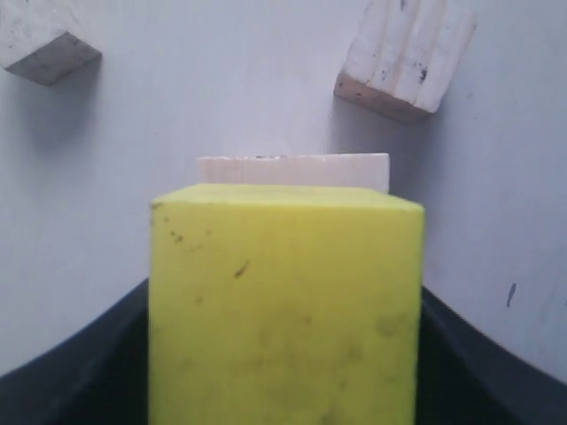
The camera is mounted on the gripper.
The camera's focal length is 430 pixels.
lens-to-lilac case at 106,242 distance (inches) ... can't see any lilac case
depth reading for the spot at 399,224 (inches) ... 3.5
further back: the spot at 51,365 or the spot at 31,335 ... spot at 31,335
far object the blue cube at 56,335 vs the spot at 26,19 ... not in frame
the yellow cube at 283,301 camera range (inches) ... 3.4
